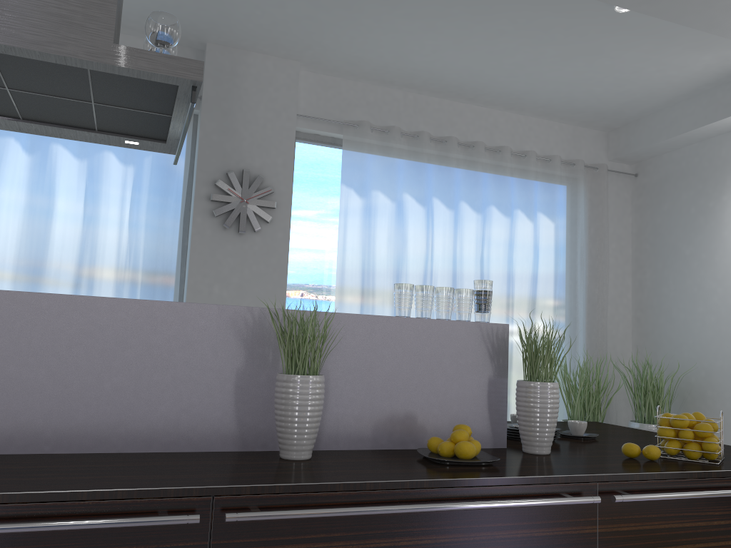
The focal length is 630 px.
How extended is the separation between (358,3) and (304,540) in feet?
12.2

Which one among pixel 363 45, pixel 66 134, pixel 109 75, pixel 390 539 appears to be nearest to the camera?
pixel 390 539

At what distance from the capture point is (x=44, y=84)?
2190mm

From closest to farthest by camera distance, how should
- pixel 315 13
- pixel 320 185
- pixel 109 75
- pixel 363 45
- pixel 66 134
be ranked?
1. pixel 109 75
2. pixel 66 134
3. pixel 315 13
4. pixel 363 45
5. pixel 320 185

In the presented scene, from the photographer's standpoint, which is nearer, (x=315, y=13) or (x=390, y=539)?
(x=390, y=539)

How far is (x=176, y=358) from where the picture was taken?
6.26ft

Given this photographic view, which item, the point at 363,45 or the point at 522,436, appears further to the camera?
the point at 363,45

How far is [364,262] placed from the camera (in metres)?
5.30

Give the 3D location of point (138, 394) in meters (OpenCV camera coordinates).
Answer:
(-0.67, 0.35, 1.86)

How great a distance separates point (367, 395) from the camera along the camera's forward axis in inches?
83.2

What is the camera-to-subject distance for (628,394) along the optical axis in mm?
6273

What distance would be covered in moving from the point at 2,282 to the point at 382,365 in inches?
134

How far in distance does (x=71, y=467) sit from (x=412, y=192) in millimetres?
4293

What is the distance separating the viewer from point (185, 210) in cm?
501

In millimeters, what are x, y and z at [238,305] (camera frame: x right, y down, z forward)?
(-969, 238, 4843)

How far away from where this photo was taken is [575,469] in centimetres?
191

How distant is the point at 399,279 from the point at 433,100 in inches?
67.3

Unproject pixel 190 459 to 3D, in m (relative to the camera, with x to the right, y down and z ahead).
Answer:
(-0.49, 0.52, 1.77)

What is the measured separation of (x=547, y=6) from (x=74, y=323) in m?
3.68

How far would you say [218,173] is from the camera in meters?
4.88

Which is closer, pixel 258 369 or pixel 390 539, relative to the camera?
pixel 390 539

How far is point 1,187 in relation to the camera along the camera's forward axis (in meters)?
4.44

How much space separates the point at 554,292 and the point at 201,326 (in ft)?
15.1
